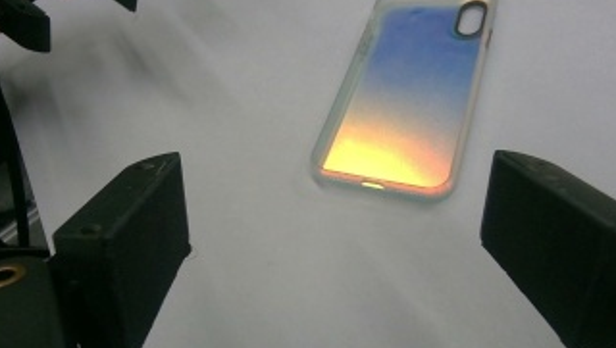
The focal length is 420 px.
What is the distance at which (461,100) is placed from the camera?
0.740 feet

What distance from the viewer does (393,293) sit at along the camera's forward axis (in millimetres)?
180

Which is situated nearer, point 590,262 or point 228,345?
point 590,262

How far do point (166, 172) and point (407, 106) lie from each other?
17.1cm

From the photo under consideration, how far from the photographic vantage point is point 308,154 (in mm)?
235

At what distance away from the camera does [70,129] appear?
314mm

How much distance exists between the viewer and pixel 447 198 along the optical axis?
0.645ft

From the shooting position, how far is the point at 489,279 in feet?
0.562

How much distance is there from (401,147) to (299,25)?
0.134 m

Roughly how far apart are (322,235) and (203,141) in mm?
108

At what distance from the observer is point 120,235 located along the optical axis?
0.230ft

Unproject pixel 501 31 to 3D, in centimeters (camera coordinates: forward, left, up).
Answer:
(24.5, -11.2, 8.3)

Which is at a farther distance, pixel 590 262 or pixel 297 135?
pixel 297 135

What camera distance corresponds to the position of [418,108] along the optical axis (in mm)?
230

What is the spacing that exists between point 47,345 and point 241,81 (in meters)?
0.249

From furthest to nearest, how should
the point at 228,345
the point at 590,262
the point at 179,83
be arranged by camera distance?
the point at 179,83 > the point at 228,345 > the point at 590,262

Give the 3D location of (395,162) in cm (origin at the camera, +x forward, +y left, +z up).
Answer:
(21.6, -4.5, 0.6)

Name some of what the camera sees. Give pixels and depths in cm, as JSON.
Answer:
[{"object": "phone", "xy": [409, 91], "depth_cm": 23.9}]
